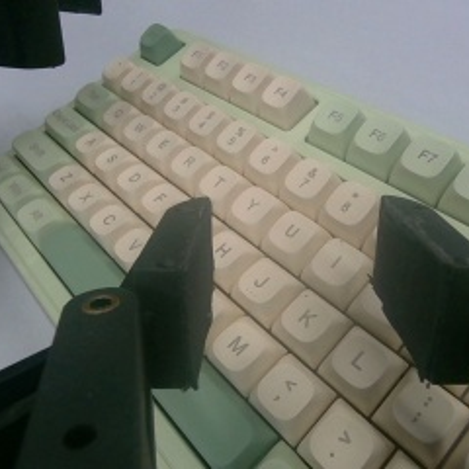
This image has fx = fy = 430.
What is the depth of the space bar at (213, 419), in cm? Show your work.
Real size ≈ 1.7 cm
Edge pixels: (190, 441), (238, 396)
Size in the image = √((238 - 190)² + (441 - 396)²) = 66 px
Distance from the camera = focal length · real size / size in the image = 430 · 1.7 / 66 = 11.1 cm
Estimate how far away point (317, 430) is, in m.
0.105
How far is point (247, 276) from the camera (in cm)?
13.4
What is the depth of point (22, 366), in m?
0.068
